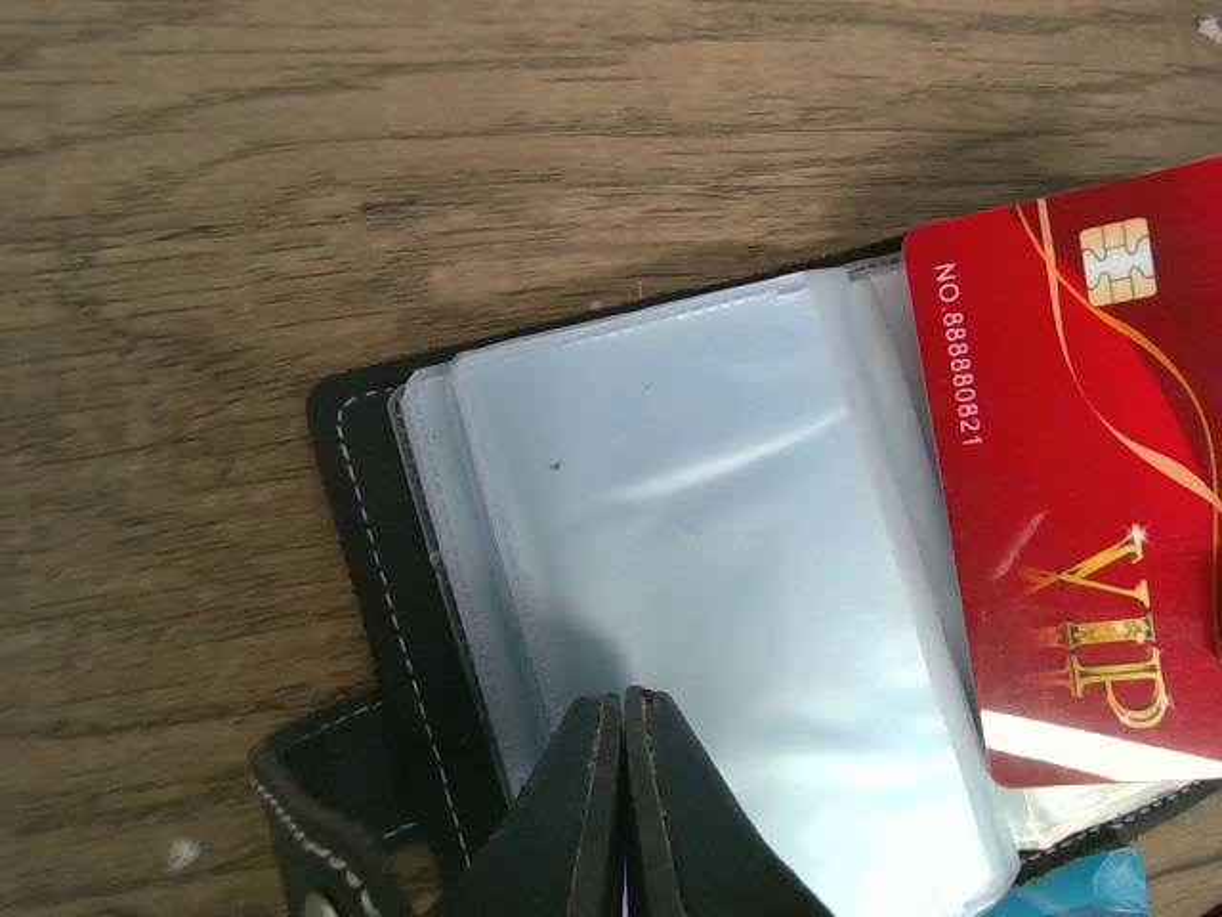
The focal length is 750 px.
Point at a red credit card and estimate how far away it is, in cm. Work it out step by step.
Position in the image: (1066, 310)
Edge pixels: (1062, 195), (1087, 780)
Size in pixels = sqrt((1087 - 1062)**2 + (780 - 195)**2) = 586 px
Real size ~ 8.3 cm
Depth = focal length * real size / size in pixels = 750 * 8.3 / 586 = 10.6 cm
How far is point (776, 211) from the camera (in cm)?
12.2
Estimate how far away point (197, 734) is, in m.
0.095
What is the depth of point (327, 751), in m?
0.095
